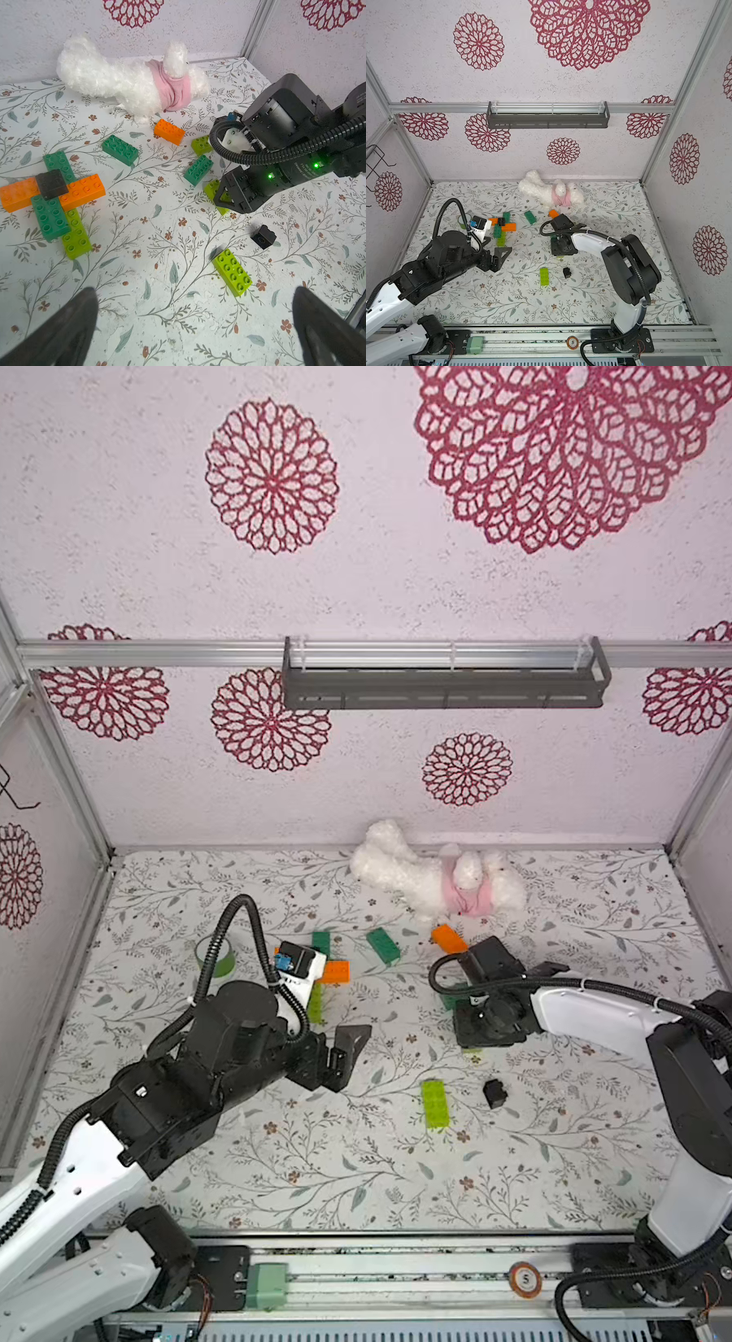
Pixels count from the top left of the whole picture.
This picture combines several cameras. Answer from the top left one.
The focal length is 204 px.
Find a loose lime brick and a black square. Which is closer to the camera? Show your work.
Loose lime brick: pixel (231, 272), depth ≈ 33.5 cm
Black square: pixel (263, 237), depth ≈ 37.7 cm
Compare the depths: 33.5 < 37.7
Closer: loose lime brick
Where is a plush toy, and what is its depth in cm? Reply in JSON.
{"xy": [128, 82], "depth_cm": 39.2}
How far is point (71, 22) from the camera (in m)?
0.457
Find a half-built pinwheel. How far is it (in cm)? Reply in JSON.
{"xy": [51, 196], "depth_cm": 30.3}
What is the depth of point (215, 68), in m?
0.696
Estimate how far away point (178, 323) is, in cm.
29.7
